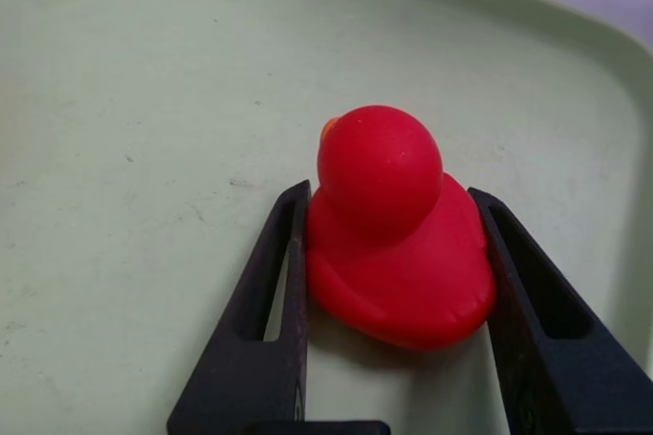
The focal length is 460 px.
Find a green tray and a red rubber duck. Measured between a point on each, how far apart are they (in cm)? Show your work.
Green tray: pixel (77, 170), depth ≈ 12.8 cm
Red rubber duck: pixel (397, 242), depth ≈ 10.5 cm
Gap in the image plane ≈ 9.0 cm
Depth gap = 12.8 - 10.5 = 2.3 cm
Total distance = √(gap in the image plane² + depth gap²) = √(9.0² + 2.3²) = 9.3 cm
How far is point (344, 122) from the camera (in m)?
0.10
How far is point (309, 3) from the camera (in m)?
0.17
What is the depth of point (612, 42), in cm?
16.1
